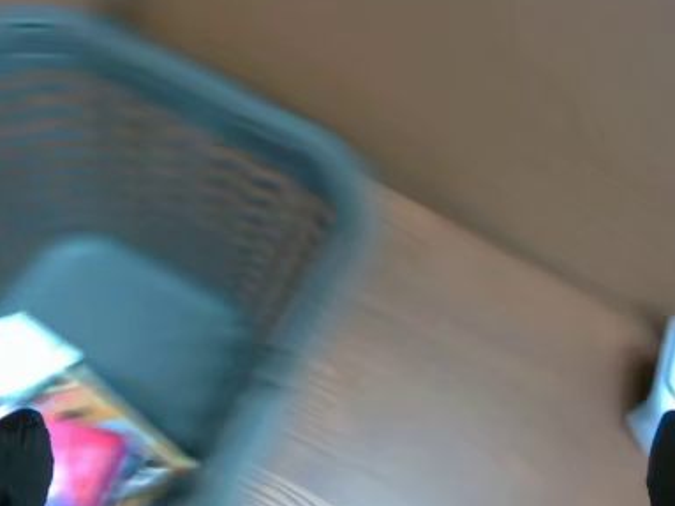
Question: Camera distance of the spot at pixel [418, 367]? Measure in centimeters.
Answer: 63.6cm

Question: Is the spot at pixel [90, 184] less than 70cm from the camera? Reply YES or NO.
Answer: YES

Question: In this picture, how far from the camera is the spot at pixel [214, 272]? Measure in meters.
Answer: 0.571m

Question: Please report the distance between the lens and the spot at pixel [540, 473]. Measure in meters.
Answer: 0.612m

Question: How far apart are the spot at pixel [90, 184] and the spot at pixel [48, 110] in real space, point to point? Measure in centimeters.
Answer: 9.4cm

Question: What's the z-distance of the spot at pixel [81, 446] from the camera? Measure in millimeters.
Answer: 410mm

